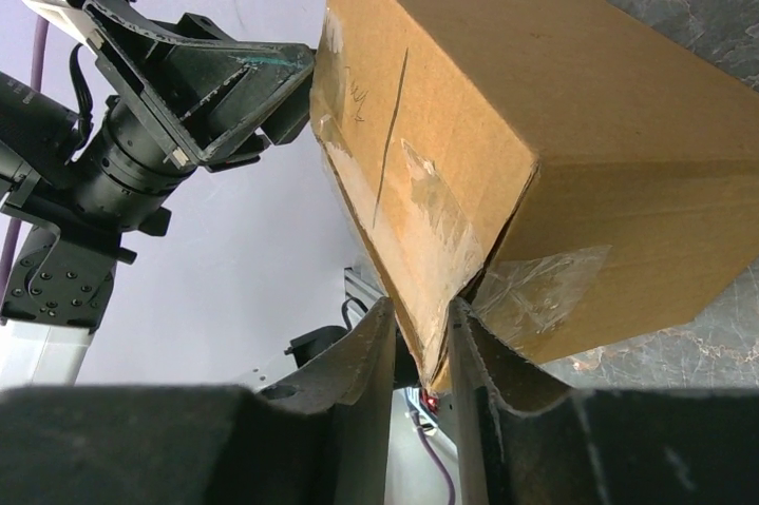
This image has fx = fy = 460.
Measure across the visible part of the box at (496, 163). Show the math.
Actual size ≈ 19.5 cm
Edges: (349, 205), (754, 91)
Size in pixels = √((754 - 349)² + (205 - 91)²) = 421 px
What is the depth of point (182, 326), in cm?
72.3
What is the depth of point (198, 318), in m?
0.73
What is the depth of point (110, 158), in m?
0.28
